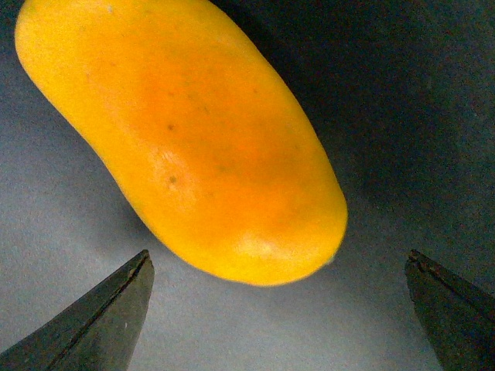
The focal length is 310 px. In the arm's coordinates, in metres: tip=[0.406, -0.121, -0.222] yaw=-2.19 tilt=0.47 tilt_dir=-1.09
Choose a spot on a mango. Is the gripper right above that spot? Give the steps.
Mango: pixel (186, 139)
Where the gripper would land: (272, 258)
Offset right in the picture: about -0.028 m
Offset up in the picture: about 0.037 m
Picture right, in the arm's axes = (cos(yaw), sin(yaw)) = (cos(-2.19), sin(-2.19)) = (-0.580, -0.814)
Picture up, in the arm's axes = (-sin(yaw), cos(yaw)) = (0.814, -0.580)
Move = offset right * picture right + offset up * picture up = -0.028 * (-0.580, -0.814) + 0.037 * (0.814, -0.580) = (0.046, 0.001) m
Target = tip + move = (0.406, -0.121) + (0.046, 0.001) = (0.452, -0.120) m
Length of the move = sqrt(0.046^2 + 0.001^2) = 0.046 m
Lined up (within 0.02 m)? 0.046 >= 0.02, so no
